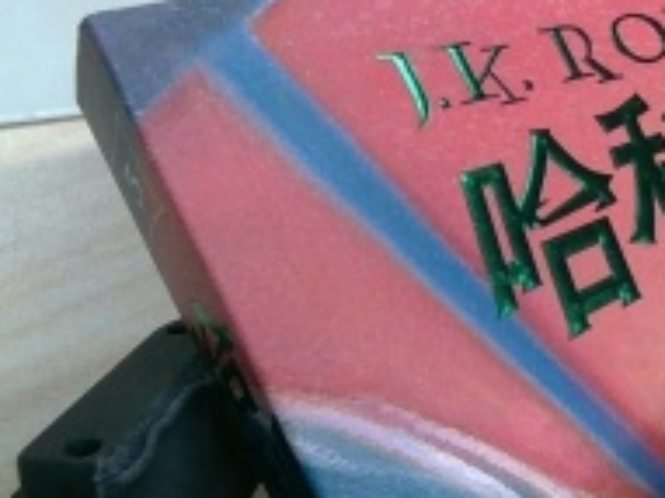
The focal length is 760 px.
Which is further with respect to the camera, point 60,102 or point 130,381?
point 60,102

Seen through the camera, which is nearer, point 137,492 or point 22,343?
point 137,492

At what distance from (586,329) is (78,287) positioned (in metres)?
0.092

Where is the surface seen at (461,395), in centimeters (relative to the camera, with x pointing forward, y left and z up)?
(7.4, -1.3, -1.5)

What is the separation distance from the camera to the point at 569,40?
9.6 centimetres

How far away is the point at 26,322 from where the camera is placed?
134 millimetres

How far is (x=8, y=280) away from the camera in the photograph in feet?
0.447

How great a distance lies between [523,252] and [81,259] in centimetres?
8.7

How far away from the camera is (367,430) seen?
7.0 cm

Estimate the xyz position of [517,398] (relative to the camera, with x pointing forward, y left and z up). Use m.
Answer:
(0.075, -0.019, -0.015)

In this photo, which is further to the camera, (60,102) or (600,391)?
(60,102)

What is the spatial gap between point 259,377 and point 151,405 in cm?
1.1

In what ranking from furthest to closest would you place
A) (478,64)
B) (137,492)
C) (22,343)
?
(22,343), (478,64), (137,492)

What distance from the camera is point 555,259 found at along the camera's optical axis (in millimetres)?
83

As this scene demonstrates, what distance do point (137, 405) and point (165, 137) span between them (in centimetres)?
2.6

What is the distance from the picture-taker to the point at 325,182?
7.9 centimetres

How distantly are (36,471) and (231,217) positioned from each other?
0.091 ft

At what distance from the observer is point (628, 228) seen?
8.7cm

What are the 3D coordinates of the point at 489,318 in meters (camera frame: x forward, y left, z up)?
(0.078, -0.017, -0.007)

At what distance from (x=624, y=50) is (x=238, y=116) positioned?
2.09 inches

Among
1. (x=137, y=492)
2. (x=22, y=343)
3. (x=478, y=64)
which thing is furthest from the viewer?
(x=22, y=343)

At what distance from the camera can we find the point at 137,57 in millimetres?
79

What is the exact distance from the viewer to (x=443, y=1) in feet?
0.302
